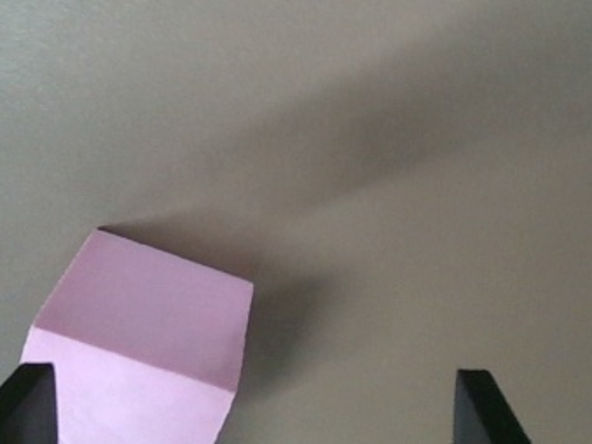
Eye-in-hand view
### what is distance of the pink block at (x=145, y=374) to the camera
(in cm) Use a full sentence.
Relative to the camera, the pink block at (x=145, y=374) sits at a depth of 19.6 centimetres.

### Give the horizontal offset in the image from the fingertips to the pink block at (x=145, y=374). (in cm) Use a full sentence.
Relative to the jaws, the side-to-side position of the pink block at (x=145, y=374) is 3.4 centimetres left.

